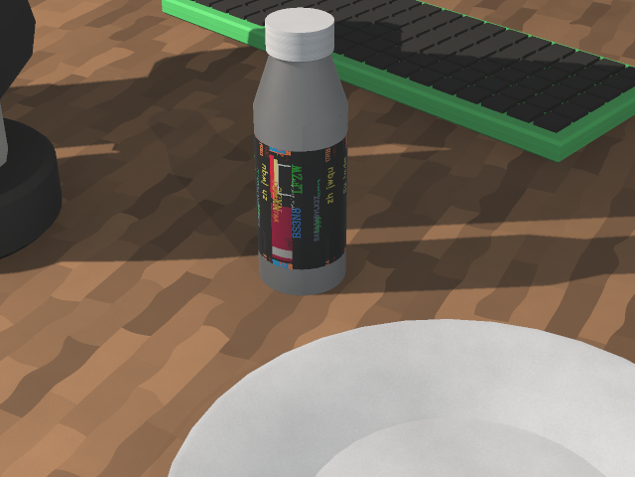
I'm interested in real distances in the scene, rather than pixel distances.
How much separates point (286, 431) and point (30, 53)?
0.883ft

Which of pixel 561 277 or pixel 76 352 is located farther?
pixel 561 277

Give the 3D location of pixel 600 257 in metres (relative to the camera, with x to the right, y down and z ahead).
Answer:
(0.143, 0.010, 0.548)

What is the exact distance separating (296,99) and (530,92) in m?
0.251

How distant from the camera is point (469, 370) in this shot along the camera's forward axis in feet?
1.487

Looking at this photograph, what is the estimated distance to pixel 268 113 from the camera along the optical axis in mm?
476

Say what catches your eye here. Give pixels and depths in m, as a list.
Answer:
- bottle [301, 155]: 0.480 m

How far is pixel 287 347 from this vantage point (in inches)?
19.15

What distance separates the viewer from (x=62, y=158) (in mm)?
639

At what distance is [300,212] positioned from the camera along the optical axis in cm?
49.5

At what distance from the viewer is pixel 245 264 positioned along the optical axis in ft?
1.782

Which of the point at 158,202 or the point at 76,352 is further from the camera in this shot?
the point at 158,202

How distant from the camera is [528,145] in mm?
640

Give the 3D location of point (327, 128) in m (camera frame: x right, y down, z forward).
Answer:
(0.005, -0.048, 0.477)

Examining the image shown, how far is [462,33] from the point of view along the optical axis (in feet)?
2.508

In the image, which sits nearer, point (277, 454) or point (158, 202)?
point (277, 454)

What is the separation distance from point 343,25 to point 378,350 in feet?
1.228

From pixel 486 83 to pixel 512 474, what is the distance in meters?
0.333
